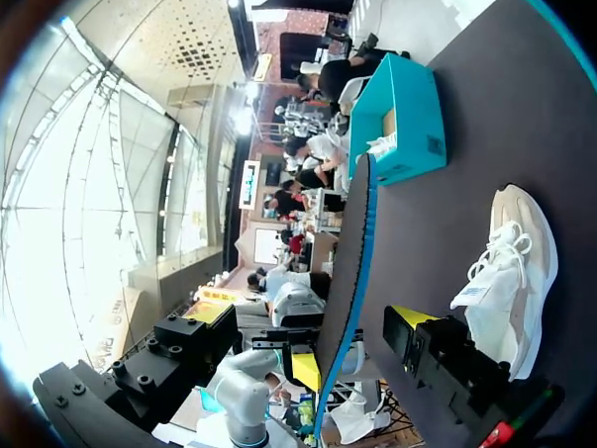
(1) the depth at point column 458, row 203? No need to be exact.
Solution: 1 ft
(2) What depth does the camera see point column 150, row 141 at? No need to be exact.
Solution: 14 ft
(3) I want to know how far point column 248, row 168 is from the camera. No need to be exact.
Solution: 21 ft
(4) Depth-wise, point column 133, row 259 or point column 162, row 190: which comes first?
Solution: Point column 133, row 259
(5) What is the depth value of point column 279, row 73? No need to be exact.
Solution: 17 ft
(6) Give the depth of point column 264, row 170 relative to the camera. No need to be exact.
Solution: 21 ft
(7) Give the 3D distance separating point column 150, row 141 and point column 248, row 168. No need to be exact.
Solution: 11 ft
